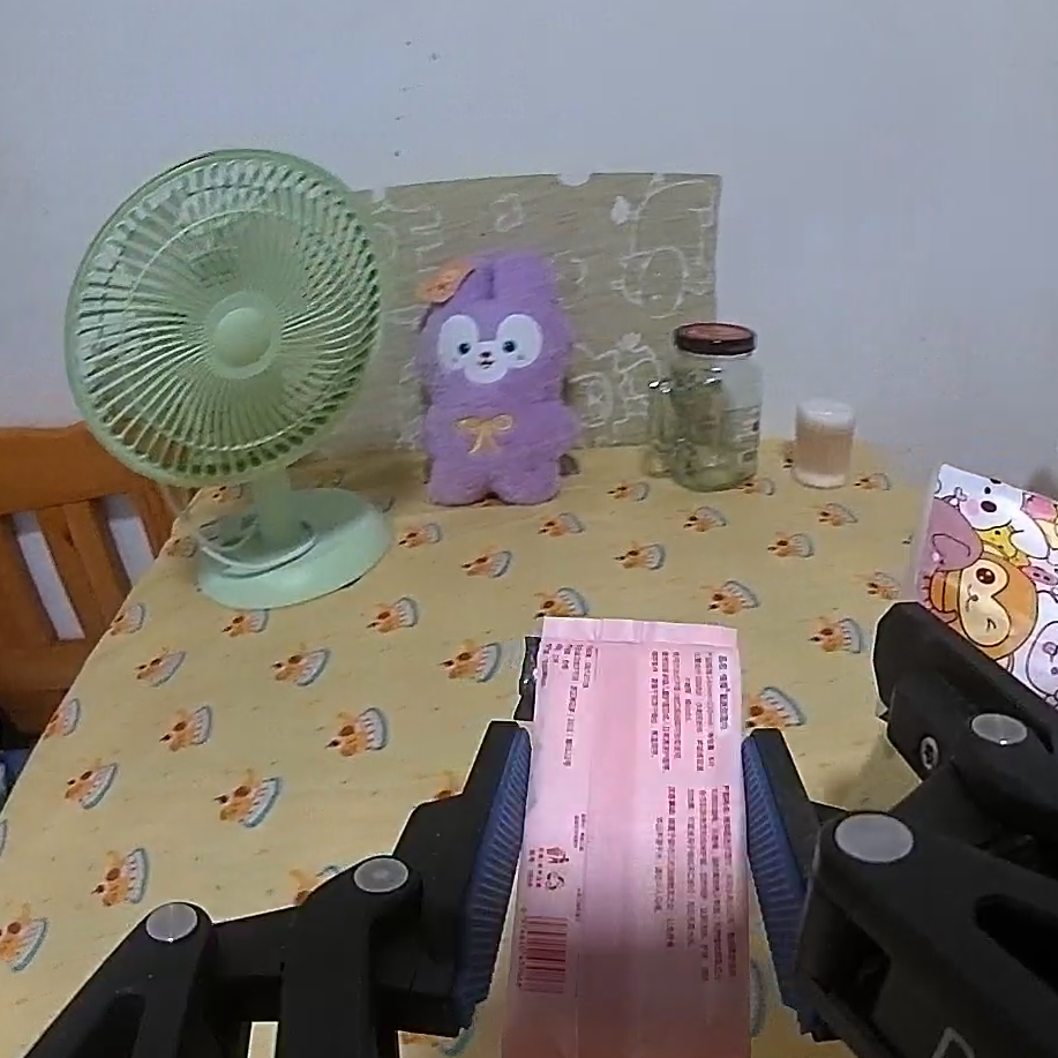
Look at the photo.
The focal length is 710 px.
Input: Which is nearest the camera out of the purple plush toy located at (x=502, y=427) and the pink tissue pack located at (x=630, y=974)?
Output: the pink tissue pack
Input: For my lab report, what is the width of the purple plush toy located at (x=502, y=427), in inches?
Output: 4.9 in
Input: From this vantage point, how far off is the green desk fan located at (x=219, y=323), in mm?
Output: 344 mm
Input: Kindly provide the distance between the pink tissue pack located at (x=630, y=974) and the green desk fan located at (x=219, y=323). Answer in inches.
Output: 15.6 in
